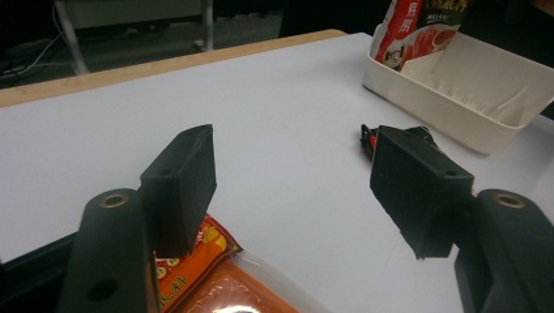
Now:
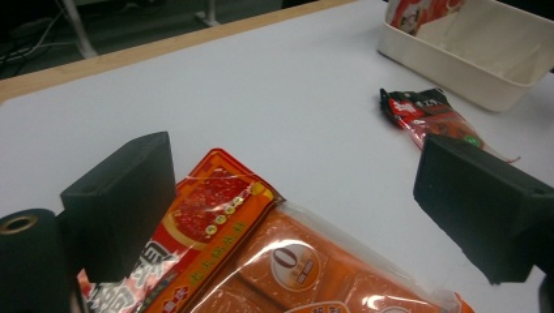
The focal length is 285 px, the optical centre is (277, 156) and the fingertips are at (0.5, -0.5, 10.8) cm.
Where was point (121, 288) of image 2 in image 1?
out of view
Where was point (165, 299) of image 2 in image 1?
out of view
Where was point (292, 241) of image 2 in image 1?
[237, 308]
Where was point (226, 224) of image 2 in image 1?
[165, 279]
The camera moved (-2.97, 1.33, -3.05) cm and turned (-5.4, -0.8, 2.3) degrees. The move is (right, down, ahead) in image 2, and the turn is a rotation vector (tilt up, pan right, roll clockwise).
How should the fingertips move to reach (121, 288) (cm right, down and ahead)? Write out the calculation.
In image 1: out of view, so can't triangulate
Depth by eye ≈ 19.5 cm
Right of the camera ≈ -10.8 cm
Down from the camera ≈ 9.2 cm
Offset = (right, down, depth) − fingertips = (-10.8, 9.2, 19.5) − (0.5, -0.5, 10.8) = (-11.3, 9.7, 8.7) cm
Would the fingertips close on that exact spot? no
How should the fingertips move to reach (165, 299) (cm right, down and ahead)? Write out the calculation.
In image 1: out of view, so can't triangulate
Depth by eye ≈ 18.9 cm
Right of the camera = (x − centre x) × depth / focal length = (165 − 277) × 18.9 / 285 = -7.4 cm
Down from the camera = (y − centre y) × depth / focal length = (299 − 156) × 18.9 / 285 = 9.5 cm
Offset = (right, down, depth) − fingertips = (-7.4, 9.5, 18.9) − (0.5, -0.5, 10.8) = (-7.9, 10.0, 8.1) cm
Would the fingertips close on that exact spot? no
